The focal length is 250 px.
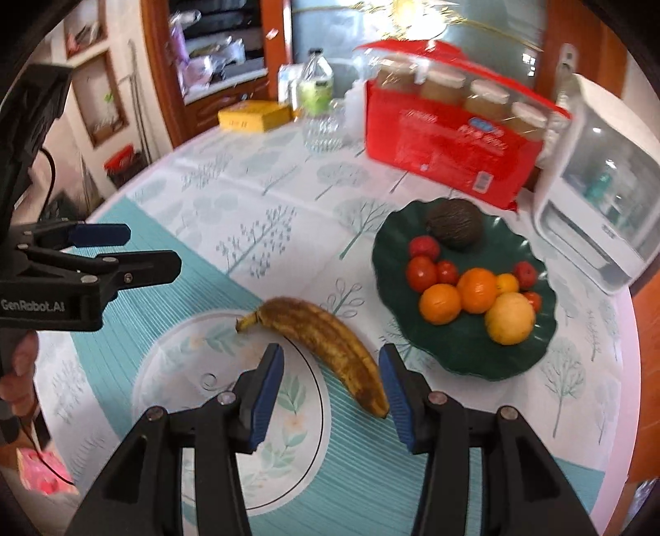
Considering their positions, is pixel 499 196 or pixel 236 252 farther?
pixel 499 196

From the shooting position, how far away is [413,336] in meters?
0.208

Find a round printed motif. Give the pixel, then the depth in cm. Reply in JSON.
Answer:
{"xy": [208, 381], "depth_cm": 20.2}

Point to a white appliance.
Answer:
(598, 198)

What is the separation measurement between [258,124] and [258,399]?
0.595 m

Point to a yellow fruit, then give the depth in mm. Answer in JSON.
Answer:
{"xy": [510, 318], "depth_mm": 189}

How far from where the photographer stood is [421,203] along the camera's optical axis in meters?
0.305

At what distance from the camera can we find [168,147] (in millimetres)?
1098

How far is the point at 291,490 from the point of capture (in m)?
0.151

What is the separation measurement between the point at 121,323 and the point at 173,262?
212 mm

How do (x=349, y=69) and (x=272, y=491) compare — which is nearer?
(x=272, y=491)

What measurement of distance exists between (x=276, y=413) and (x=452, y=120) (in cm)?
41.3

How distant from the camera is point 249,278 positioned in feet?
0.876

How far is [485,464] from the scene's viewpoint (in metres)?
0.055

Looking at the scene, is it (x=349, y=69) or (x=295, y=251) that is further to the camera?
(x=349, y=69)

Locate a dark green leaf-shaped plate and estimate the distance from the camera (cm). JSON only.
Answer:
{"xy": [454, 355], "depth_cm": 20.0}

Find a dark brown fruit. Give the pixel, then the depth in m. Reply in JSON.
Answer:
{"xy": [454, 229], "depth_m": 0.255}

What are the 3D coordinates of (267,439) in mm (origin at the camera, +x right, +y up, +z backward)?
(-53, -130, -176)

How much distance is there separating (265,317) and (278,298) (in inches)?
0.79

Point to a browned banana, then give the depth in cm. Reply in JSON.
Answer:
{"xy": [326, 344], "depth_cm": 19.4}

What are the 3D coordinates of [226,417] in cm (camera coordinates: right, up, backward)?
(-3.4, -4.3, -6.8)

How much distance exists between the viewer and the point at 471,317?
232 millimetres

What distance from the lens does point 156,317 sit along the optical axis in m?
0.237
